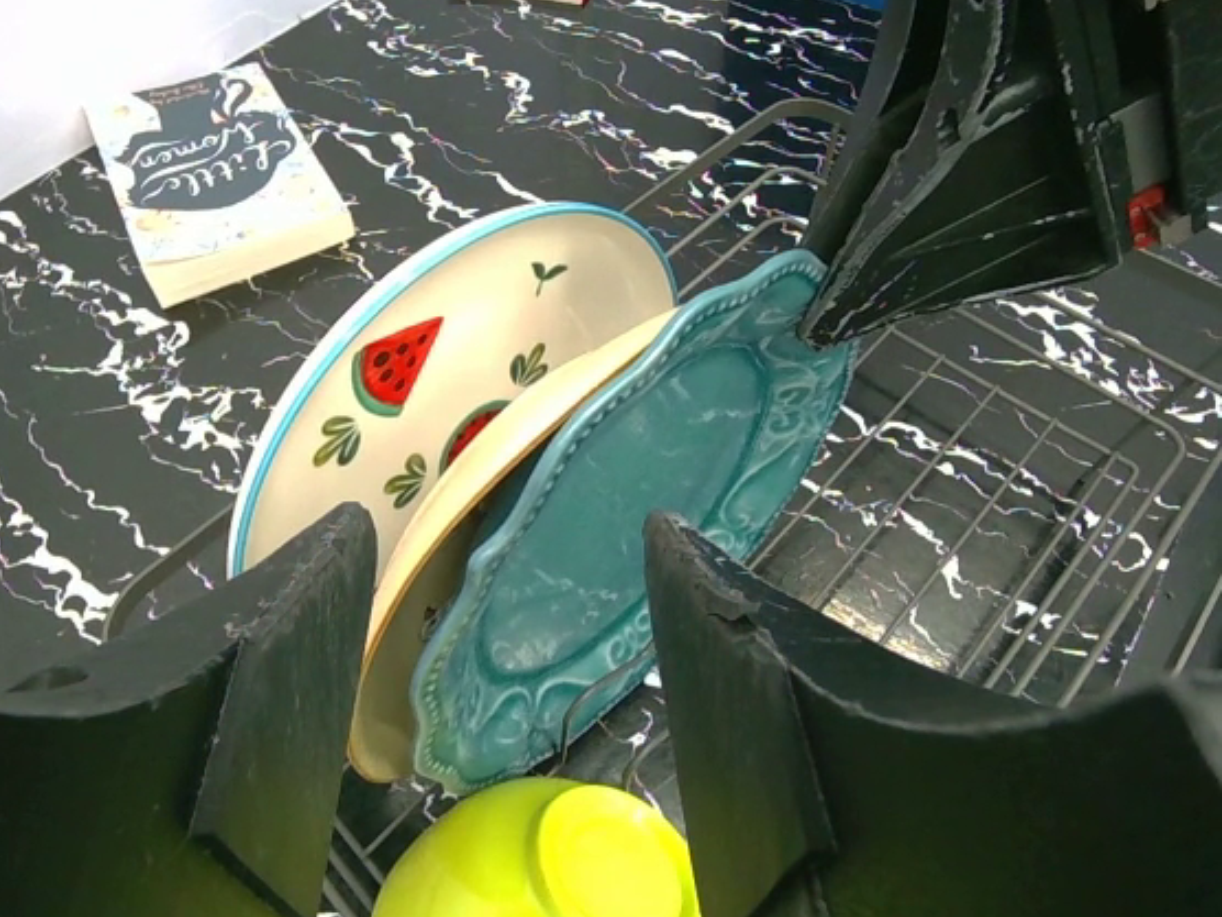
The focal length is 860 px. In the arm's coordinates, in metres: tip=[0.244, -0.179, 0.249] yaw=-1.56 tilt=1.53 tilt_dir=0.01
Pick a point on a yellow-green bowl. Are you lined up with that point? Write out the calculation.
Yellow-green bowl: pixel (535, 858)
Going straight down, the gripper lands at: (540, 776)
Gap right in the image ~ -0.001 m
Gap up in the image ~ -0.027 m
Image right, in the arm's axes = (cos(yaw), sin(yaw)) = (cos(-1.56), sin(-1.56)) = (0.011, -1.000)
Image up, in the arm's axes = (-sin(yaw), cos(yaw)) = (1.000, 0.011)
Move = gap right * image right + gap up * image up = -0.001 * (0.011, -1.000) + (-0.027) * (1.000, 0.011) = (-0.027, 0.001) m
Goal = tip + move = (0.244, -0.179) + (-0.027, 0.001) = (0.217, -0.178) m
Distance to move = sqrt((-0.027)**2 + 0.001**2) = 0.027 m
Lined up (within 0.02 m)? 0.027 >= 0.02, so no
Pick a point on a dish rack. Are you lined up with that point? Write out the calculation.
Dish rack: pixel (994, 502)
Going straight down, the gripper lands at: (540, 776)
Gap right in the image ~ 0.220 m
Gap up in the image ~ 0.150 m
Image right, in the arm's axes = (cos(yaw), sin(yaw)) = (cos(-1.56), sin(-1.56)) = (0.011, -1.000)
Image up, in the arm's axes = (-sin(yaw), cos(yaw)) = (1.000, 0.011)
Move = gap right * image right + gap up * image up = 0.220 * (0.011, -1.000) + 0.150 * (1.000, 0.011) = (0.152, -0.218) m
Goal = tip + move = (0.244, -0.179) + (0.152, -0.218) = (0.396, -0.397) m
Distance to move = sqrt(0.152**2 + (-0.218)**2) = 0.266 m
Lined up (within 0.02 m)? 0.266 >= 0.02, so no
